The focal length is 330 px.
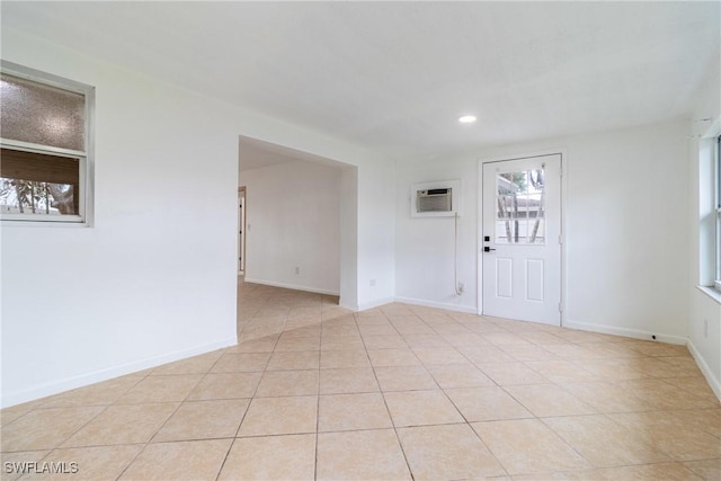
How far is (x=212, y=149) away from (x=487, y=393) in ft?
9.45

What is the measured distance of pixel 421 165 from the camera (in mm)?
4871

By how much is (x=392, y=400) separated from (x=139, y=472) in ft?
4.38

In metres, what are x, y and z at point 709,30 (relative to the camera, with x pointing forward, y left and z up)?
(1.82, -1.95, 1.17)

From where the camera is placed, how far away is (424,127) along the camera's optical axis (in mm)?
3537

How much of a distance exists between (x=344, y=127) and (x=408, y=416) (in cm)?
285

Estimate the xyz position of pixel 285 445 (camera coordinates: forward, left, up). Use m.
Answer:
(1.62, 0.37, -1.02)

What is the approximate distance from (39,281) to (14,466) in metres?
1.04

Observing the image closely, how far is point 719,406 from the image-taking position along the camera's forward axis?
200 cm

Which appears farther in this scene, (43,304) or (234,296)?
(234,296)

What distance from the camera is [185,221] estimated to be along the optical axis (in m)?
2.68

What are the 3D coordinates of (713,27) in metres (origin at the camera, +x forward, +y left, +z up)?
(1.80, -1.95, 1.18)

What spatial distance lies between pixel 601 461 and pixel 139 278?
9.86 feet

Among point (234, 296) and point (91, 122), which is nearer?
point (91, 122)

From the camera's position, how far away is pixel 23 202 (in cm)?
203

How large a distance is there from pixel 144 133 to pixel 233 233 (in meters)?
1.03

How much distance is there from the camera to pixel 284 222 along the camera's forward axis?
20.7 feet

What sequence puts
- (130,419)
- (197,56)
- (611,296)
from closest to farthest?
(130,419)
(197,56)
(611,296)

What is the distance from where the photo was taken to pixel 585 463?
4.91 ft

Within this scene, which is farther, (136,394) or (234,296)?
(234,296)

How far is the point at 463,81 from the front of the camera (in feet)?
8.08

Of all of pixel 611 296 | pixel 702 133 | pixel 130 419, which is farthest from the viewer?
pixel 611 296

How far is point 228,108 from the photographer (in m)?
2.93
